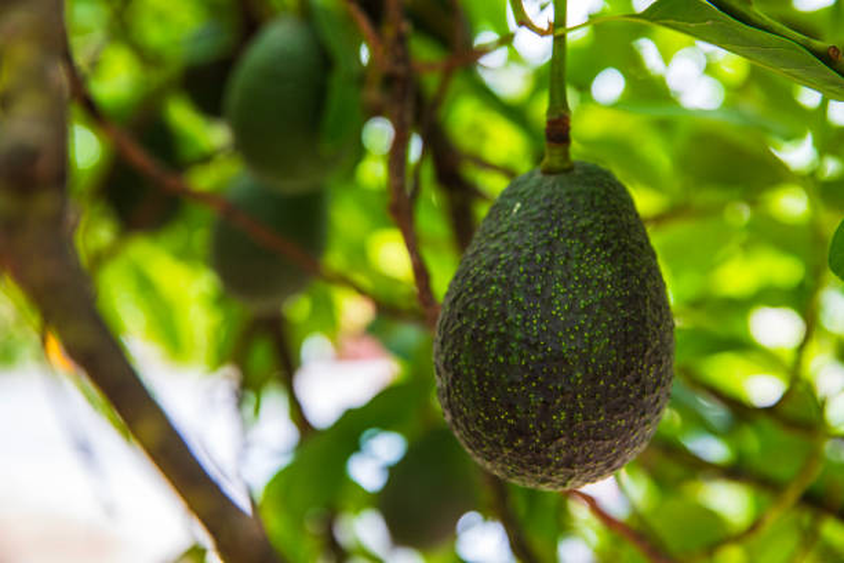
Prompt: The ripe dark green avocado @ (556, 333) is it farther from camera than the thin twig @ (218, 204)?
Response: no

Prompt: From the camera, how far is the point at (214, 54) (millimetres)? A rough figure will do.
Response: ~829 millimeters

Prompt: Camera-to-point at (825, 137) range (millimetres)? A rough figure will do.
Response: ~577 millimeters

